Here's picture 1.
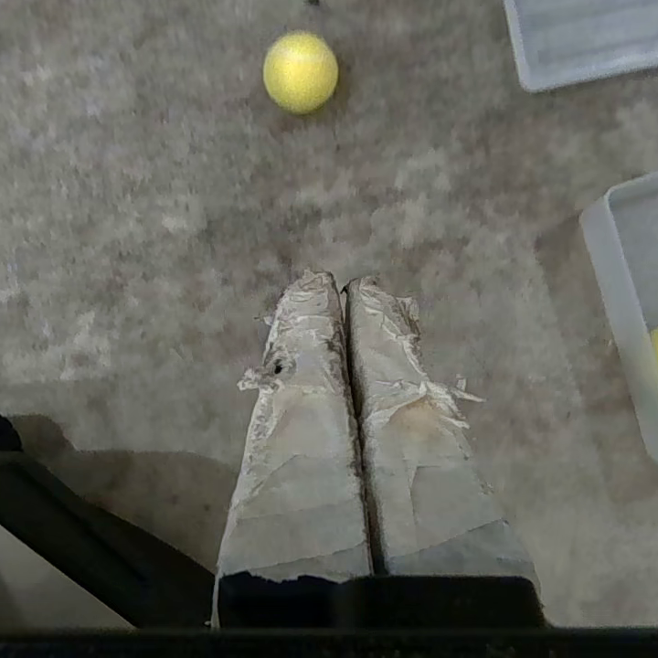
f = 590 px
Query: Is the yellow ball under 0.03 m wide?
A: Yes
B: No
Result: B
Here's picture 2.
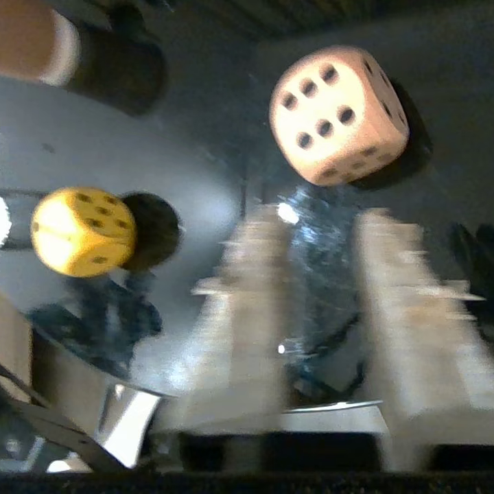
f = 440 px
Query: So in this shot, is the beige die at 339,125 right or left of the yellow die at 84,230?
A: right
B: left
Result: A
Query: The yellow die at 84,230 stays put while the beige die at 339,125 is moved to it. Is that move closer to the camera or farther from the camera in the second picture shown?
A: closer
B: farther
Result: B
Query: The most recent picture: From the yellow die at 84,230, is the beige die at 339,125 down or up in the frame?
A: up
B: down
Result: A
